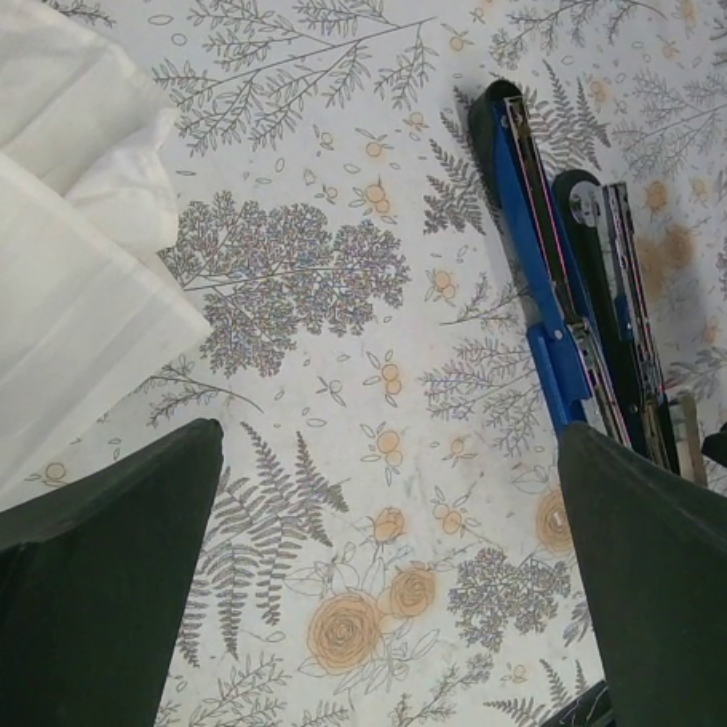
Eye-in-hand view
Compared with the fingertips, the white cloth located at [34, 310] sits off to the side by 13.8 cm left.
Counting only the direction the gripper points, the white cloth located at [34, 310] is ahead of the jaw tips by 8.4 cm.
